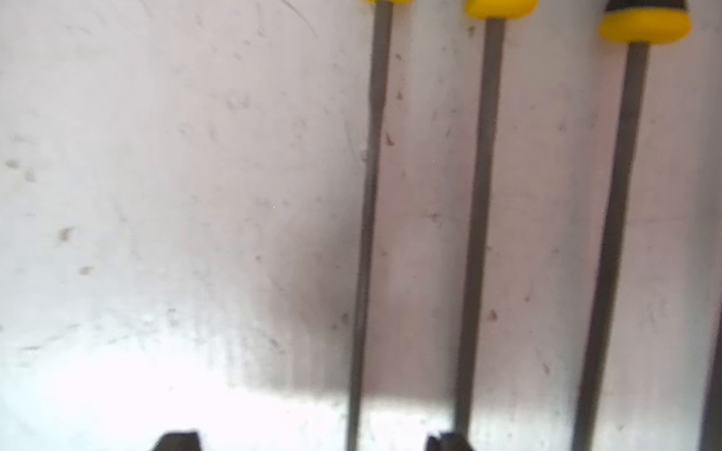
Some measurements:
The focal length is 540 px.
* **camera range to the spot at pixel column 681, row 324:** 0.134 m
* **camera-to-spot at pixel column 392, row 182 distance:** 0.127 m
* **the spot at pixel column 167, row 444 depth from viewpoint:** 0.090 m
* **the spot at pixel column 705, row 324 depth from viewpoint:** 0.134 m
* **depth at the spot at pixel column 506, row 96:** 0.124 m
